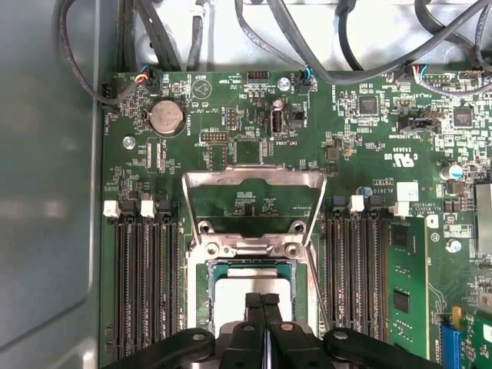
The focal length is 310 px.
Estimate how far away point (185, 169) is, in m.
0.18
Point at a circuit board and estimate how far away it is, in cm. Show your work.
Pixel: (400, 151)
Opposite edges: (105, 218), (477, 220)
Size in the image = √((477 - 105)² + (220 - 218)²) = 372 px
Actual size ≈ 22.1 cm
Depth = focal length × actual size / size in the image = 310 × 22.1 / 372 = 18.4 cm
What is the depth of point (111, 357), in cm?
17.7
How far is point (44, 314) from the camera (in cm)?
13.5
